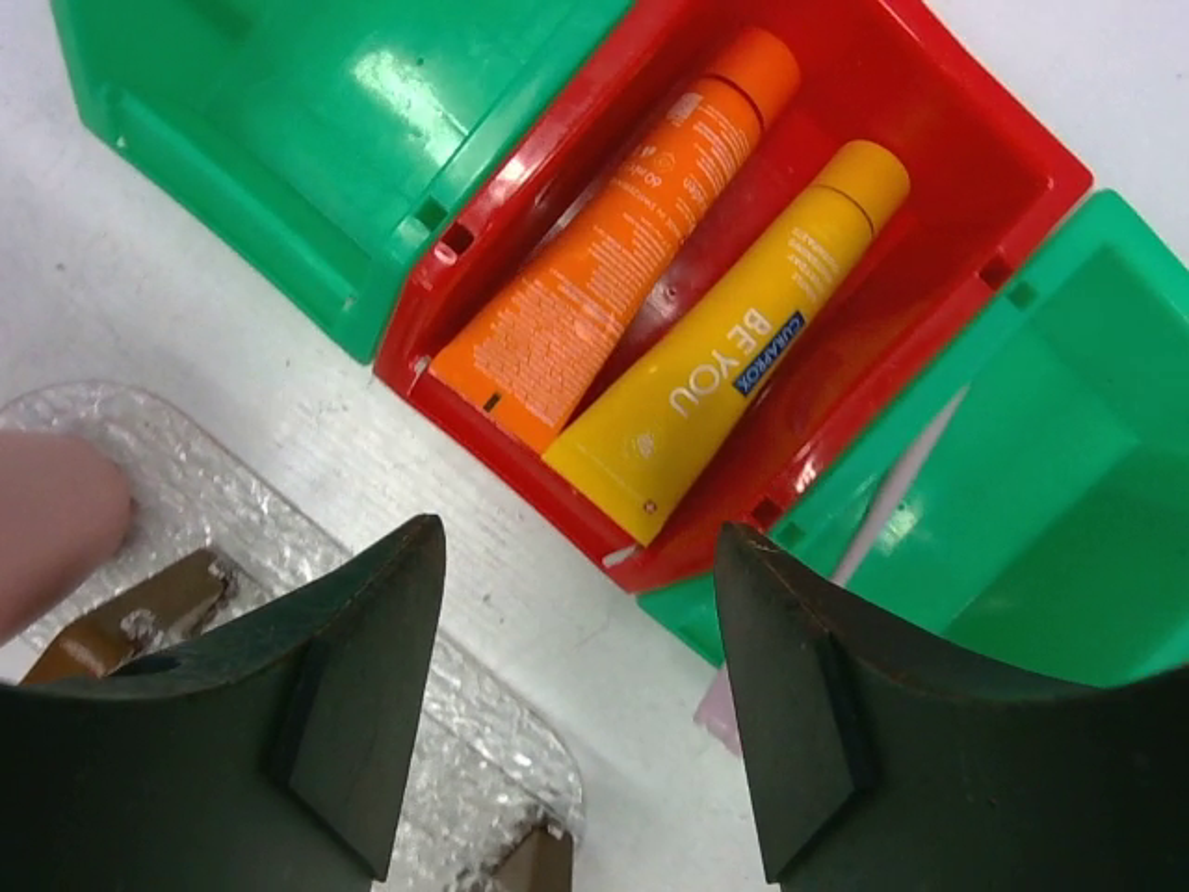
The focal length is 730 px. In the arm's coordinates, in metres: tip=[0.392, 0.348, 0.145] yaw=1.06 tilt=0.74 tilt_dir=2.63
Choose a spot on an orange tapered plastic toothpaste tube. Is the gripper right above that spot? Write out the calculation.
Orange tapered plastic toothpaste tube: pixel (526, 361)
Where the gripper would land: (581, 466)
Gap right in the picture ≈ -0.017 m
Gap up in the picture ≈ 0.034 m
Picture right, in the arm's axes = (cos(yaw), sin(yaw)) = (cos(1.06), sin(1.06)) = (0.489, 0.872)
Picture up, in the arm's axes = (-sin(yaw), cos(yaw)) = (-0.872, 0.489)
Move = gap right × picture right + gap up × picture up = -0.017 × (0.489, 0.872) + 0.034 × (-0.872, 0.489) = (-0.038, 0.002) m
Goal = tip + move = (0.392, 0.348) + (-0.038, 0.002) = (0.354, 0.350) m
Length of the move = √((-0.038)² + 0.002²) = 0.038 m
Lined up (within 0.02 m)? 0.038 ≥ 0.02, so no
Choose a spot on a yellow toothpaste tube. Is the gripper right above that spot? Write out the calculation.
Yellow toothpaste tube: pixel (634, 454)
Where the gripper would land: (581, 466)
Gap right in the picture ≈ 0.017 m
Gap up in the picture ≈ 0.004 m
Picture right, in the arm's axes = (cos(yaw), sin(yaw)) = (cos(1.06), sin(1.06)) = (0.489, 0.872)
Picture up, in the arm's axes = (-sin(yaw), cos(yaw)) = (-0.872, 0.489)
Move = gap right × picture right + gap up × picture up = 0.017 × (0.489, 0.872) + 0.004 × (-0.872, 0.489) = (0.005, 0.017) m
Goal = tip + move = (0.392, 0.348) + (0.005, 0.017) = (0.397, 0.365) m
Length of the move = √(0.005² + 0.017²) = 0.018 m
Lined up (within 0.02 m)? 0.018 < 0.02, so yes
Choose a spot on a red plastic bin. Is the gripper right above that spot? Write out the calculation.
Red plastic bin: pixel (894, 82)
Where the gripper would land: (581, 466)
Gap right in the picture ≈ 0.087 m
Gap up in the picture ≈ 0.112 m
Picture right, in the arm's axes = (cos(yaw), sin(yaw)) = (cos(1.06), sin(1.06)) = (0.489, 0.872)
Picture up, in the arm's axes = (-sin(yaw), cos(yaw)) = (-0.872, 0.489)
Move = gap right × picture right + gap up × picture up = 0.087 × (0.489, 0.872) + 0.112 × (-0.872, 0.489) = (-0.055, 0.131) m
Goal = tip + move = (0.392, 0.348) + (-0.055, 0.131) = (0.337, 0.479) m
Length of the move = √((-0.055)² + 0.131²) = 0.142 m
Lined up (within 0.02 m)? 0.142 ≥ 0.02, so no
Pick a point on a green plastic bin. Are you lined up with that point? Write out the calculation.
Green plastic bin: pixel (324, 131)
Where the gripper would land: (581, 466)
Gap right in the picture ≈ -0.093 m
Gap up in the picture ≈ 0.115 m
Picture right, in the arm's axes = (cos(yaw), sin(yaw)) = (cos(1.06), sin(1.06)) = (0.489, 0.872)
Picture up, in the arm's axes = (-sin(yaw), cos(yaw)) = (-0.872, 0.489)
Move = gap right × picture right + gap up × picture up = -0.093 × (0.489, 0.872) + 0.115 × (-0.872, 0.489) = (-0.146, -0.025) m
Goal = tip + move = (0.392, 0.348) + (-0.146, -0.025) = (0.246, 0.323) m
Length of the move = √((-0.146)² + (-0.025)²) = 0.148 m
Lined up (within 0.02 m)? 0.148 ≥ 0.02, so no
